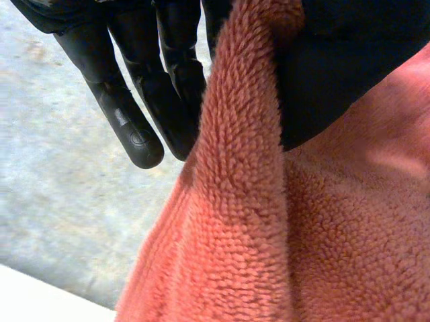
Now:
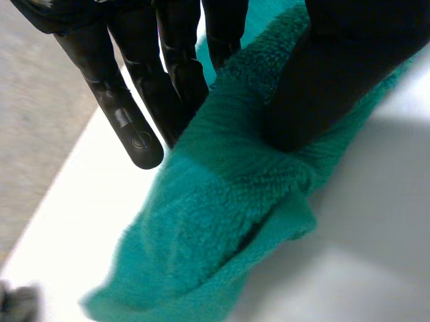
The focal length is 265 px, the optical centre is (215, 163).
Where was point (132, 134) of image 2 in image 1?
moved
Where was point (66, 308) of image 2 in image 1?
out of view
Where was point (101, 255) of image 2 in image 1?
out of view
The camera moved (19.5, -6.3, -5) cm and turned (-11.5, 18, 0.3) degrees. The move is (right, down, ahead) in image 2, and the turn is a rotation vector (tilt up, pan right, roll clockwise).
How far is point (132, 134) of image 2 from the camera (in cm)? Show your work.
Same point in image 1: it moved, so can't triangulate
Depth ~ 12.1 cm
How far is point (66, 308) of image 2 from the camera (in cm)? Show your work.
Same point in image 1: out of view, so can't triangulate
Depth ~ 23.9 cm
